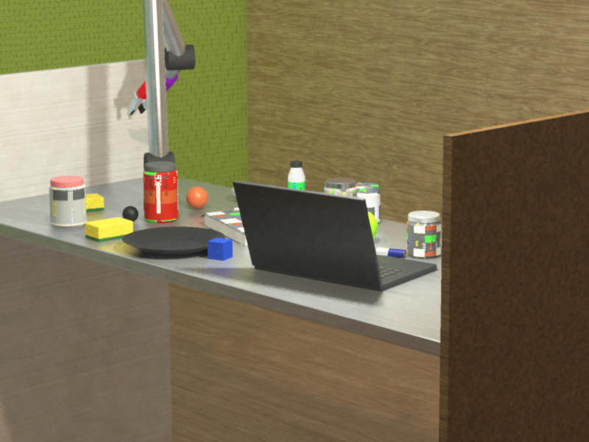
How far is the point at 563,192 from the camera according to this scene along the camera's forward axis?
3070 mm

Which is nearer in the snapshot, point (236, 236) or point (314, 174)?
point (236, 236)

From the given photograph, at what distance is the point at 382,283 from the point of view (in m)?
3.287

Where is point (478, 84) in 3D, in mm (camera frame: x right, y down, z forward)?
(779, -577, 6749)

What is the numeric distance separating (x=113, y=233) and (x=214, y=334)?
2395 mm

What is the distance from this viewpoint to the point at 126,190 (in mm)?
4313

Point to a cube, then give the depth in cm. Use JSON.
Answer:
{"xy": [219, 249], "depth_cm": 353.0}

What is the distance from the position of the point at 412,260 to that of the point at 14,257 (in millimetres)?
1250

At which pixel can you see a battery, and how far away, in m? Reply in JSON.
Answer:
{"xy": [391, 252], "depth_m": 3.551}

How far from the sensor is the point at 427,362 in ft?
18.820

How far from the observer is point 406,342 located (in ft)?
9.793

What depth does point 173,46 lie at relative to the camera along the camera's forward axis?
4076 mm

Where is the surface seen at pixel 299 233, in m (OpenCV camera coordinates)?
(0.010, 0.025, 3.324)

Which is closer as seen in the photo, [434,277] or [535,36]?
[434,277]

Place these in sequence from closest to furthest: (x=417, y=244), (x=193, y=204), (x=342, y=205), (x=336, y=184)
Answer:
1. (x=342, y=205)
2. (x=417, y=244)
3. (x=336, y=184)
4. (x=193, y=204)

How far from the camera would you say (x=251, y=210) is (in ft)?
11.071

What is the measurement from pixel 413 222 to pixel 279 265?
33.3 centimetres

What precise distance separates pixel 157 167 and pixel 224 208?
0.267 meters

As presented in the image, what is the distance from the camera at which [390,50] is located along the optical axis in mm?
7149
